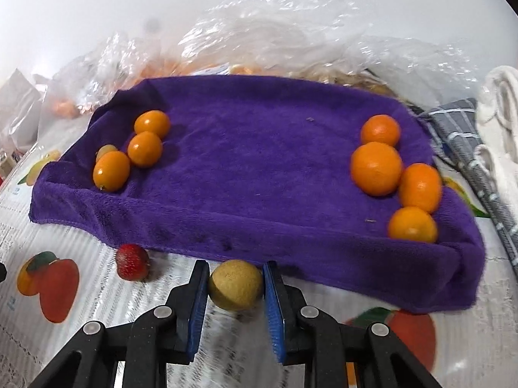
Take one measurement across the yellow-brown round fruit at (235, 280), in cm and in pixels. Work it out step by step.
Real span ≈ 2.5 cm
Edge pixels: (235, 259), (235, 312)
Apparent span = 312 - 259 = 53 px
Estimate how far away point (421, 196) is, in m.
0.123
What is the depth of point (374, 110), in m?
0.217
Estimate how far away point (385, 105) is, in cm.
21.0
